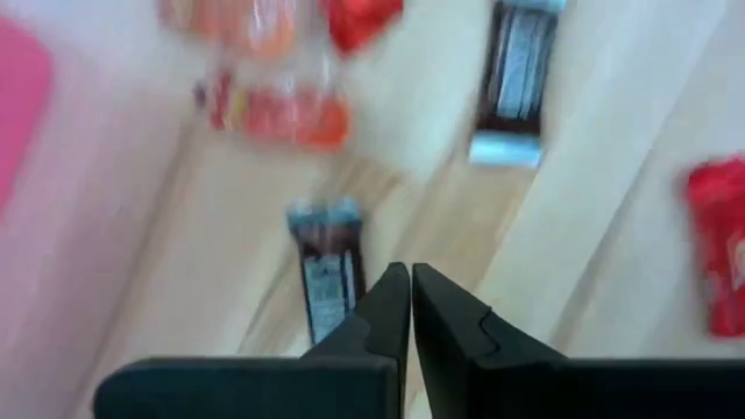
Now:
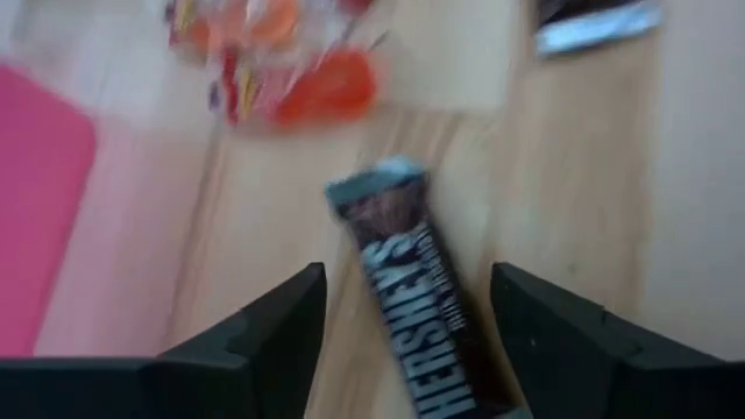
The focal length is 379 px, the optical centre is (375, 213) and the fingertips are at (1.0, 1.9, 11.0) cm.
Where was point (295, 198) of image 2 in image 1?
[256, 205]
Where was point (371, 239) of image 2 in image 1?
[311, 252]
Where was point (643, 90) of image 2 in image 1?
[516, 204]
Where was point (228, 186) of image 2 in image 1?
[200, 179]
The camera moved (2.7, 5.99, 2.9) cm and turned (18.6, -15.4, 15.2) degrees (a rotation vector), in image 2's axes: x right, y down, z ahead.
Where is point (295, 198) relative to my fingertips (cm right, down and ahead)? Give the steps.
Match in image 1: (256, 205)
Lens distortion: small
Without the rotation = (256, 205) rotated by (-18.6, 15.4, -15.2) degrees = (376, 347)
Shift in y = 347 − 198 = 149 px
Pixels from centre = 347 − 213 = 134 px
Depth = (focal length × move down − pixels from centre × move ahead) ÷ shift = (379 × 5.99 − 134 × 2.9) ÷ 149 = (2270.21 − 388.6) ÷ 149 = 1881.61 ÷ 149 = 12.6 cm
Right of the camera = (x − centre x) × depth ÷ focal length = (295 − 375) × 12.6 ÷ 379 = -2.7 cm
Down from the camera = (y − centre y) × depth ÷ focal length = (198 − 213) × 12.6 ÷ 379 = -0.5 cm
From the fingertips = (right, down, depth) − fingertips = (-2.7, -0.5, 12.6) − (1.0, 1.9, 11.0) = (-3.7, -2.4, 1.6) cm
Between the fingers? no
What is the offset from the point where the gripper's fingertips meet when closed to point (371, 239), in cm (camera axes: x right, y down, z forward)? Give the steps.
Match in image 1: (311, 252)
Lens distortion: small
Without the rotation = (311, 252) rotated by (-18.6, 15.4, -15.2) degrees = (443, 387)
Shift in y = 387 − 239 = 148 px
Pixels from centre = 387 − 213 = 174 px
Depth = (focal length × move down − pixels from centre × move ahead) ÷ shift = (379 × 5.99 − 174 × 2.9) ÷ 148 = (2270.21 − 504.6) ÷ 148 = 1765.61 ÷ 148 = 11.9 cm
Right of the camera = (x − centre x) × depth ÷ focal length = (371 − 375) × 11.9 ÷ 379 = -0.1 cm
Down from the camera = (y − centre y) × depth ÷ focal length = (239 − 213) × 11.9 ÷ 379 = 0.8 cm
From the fingertips = (right, down, depth) − fingertips = (-0.1, 0.8, 11.9) − (1.0, 1.9, 11.0) = (-1.1, -1.1, 0.9) cm
Between the fingers? maybe
